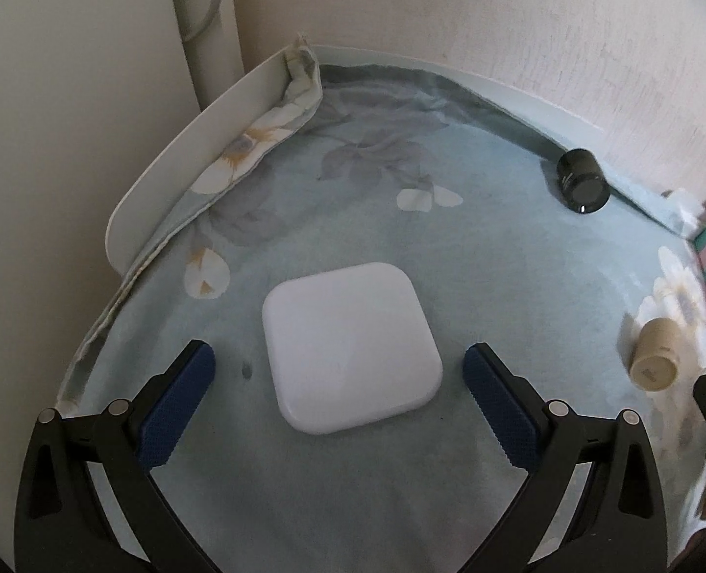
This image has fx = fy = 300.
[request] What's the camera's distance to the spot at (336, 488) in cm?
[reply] approx. 9.4cm
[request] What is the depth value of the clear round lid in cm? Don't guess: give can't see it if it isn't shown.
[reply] can't see it
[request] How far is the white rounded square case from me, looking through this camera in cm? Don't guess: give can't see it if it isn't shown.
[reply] approx. 11.3cm
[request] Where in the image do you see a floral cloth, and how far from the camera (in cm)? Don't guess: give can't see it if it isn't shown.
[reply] (389, 234), 14.6cm
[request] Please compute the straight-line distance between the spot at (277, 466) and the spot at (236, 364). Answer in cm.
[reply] approx. 4.4cm
